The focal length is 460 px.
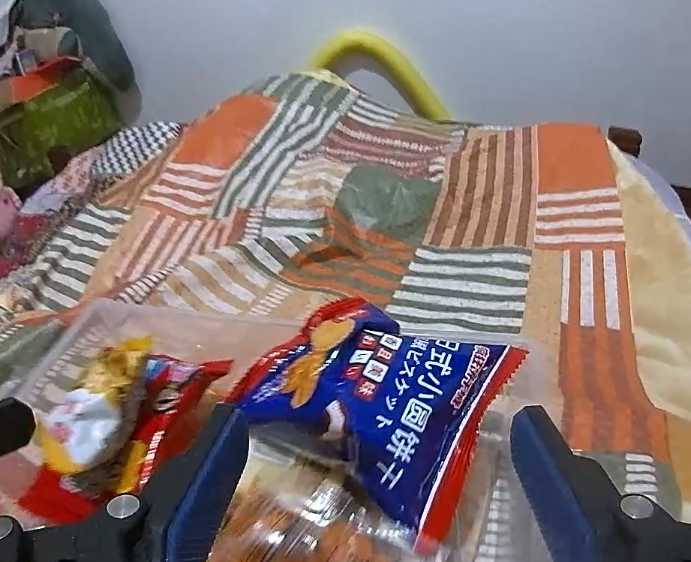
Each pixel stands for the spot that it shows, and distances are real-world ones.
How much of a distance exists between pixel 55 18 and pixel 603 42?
6.116 feet

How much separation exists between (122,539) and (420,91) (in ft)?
4.909

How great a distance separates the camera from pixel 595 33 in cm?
113.1

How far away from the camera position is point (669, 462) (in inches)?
7.27

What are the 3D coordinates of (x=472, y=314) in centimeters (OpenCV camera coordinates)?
(11.2, 2.9, 39.9)

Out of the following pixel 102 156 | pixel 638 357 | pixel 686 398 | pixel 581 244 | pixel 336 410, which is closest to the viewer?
pixel 336 410

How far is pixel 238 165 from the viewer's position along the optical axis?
62.8 cm

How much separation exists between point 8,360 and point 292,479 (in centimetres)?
29.5

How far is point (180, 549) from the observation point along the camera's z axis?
0.226 feet

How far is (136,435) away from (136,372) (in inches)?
1.27

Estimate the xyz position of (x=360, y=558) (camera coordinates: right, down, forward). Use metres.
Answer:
(0.004, 0.098, 0.144)

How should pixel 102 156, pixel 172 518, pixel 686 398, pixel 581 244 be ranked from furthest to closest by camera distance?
pixel 102 156 > pixel 581 244 > pixel 686 398 > pixel 172 518

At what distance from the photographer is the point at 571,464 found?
0.272 ft

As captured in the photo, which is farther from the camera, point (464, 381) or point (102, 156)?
point (102, 156)

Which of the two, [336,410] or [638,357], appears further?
[638,357]

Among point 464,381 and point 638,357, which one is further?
point 638,357

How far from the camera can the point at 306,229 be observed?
496 millimetres

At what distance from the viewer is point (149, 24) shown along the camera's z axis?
1387 millimetres

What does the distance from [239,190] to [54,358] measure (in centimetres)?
32.9

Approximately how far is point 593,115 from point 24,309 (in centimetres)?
157.8

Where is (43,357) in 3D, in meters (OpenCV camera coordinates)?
(-0.253, 0.060, 0.325)

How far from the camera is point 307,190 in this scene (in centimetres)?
52.9

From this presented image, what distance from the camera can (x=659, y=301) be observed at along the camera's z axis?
35.9 centimetres
